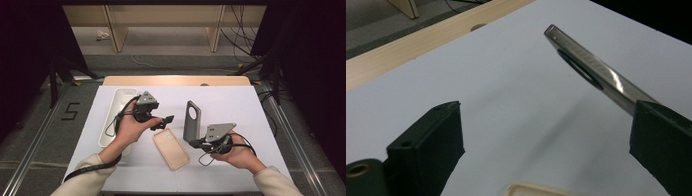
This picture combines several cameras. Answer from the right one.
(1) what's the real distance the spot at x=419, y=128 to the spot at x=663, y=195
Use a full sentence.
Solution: The estimated distance from the spot at x=663, y=195 to the spot at x=419, y=128 is 0.266 metres.
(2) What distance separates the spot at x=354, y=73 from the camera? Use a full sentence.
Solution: Measured from the camera, the spot at x=354, y=73 is 0.363 metres away.
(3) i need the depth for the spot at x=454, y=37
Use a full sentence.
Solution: The spot at x=454, y=37 lies at roughly 0.434 metres from the camera.
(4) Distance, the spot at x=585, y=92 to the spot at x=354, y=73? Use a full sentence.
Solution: A string stretched from the spot at x=585, y=92 to the spot at x=354, y=73 would measure 0.369 metres.
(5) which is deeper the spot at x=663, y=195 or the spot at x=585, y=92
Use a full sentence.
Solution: Of the spot at x=663, y=195 and the spot at x=585, y=92, the one farther from the camera is the spot at x=585, y=92.
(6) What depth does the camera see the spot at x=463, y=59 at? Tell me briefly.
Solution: The spot at x=463, y=59 sits 0.363 metres from the camera.
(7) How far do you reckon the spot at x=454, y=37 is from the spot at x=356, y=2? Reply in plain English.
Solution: Straight-line distance, the spot at x=454, y=37 to the spot at x=356, y=2: 1.827 metres.
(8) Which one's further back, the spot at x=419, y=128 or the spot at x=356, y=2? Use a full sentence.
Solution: Between the spot at x=419, y=128 and the spot at x=356, y=2, the one lying at greater depth is the spot at x=356, y=2.
